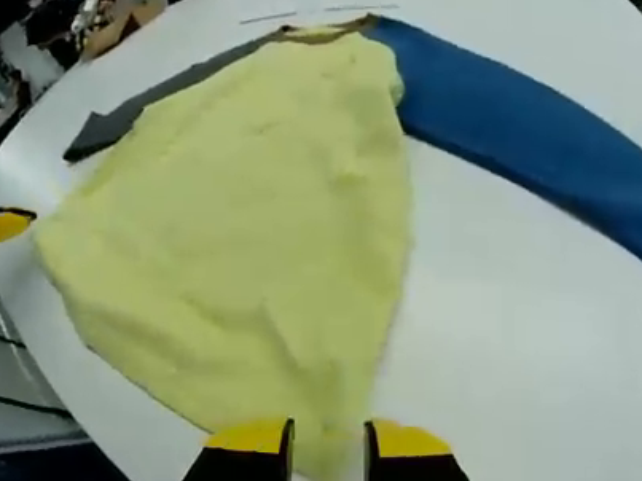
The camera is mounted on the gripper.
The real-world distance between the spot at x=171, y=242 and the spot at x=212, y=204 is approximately 4 cm.
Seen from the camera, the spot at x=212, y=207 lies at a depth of 23 cm.
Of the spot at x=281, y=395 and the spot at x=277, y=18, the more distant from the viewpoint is the spot at x=277, y=18.
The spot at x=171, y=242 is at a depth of 22 cm.
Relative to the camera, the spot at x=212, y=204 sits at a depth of 23 cm.
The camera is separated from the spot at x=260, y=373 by 15 cm.
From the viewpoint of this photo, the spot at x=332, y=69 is 29 cm away.
